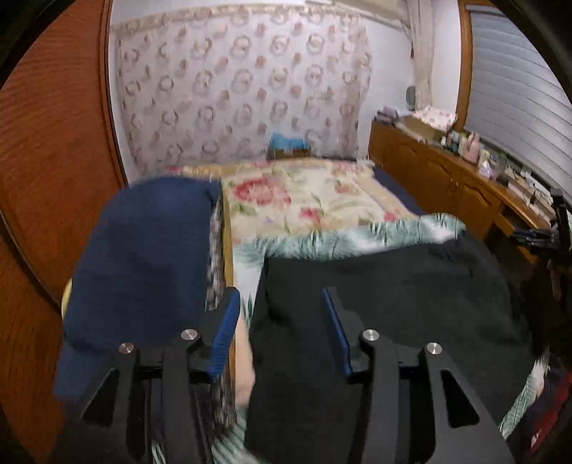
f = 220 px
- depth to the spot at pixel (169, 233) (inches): 7.3
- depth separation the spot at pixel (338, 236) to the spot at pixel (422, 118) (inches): 39.8
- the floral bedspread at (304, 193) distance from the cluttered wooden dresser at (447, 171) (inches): 44.0
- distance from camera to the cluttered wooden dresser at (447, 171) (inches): 47.2
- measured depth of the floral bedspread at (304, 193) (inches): 42.4
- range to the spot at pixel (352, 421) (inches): 6.0
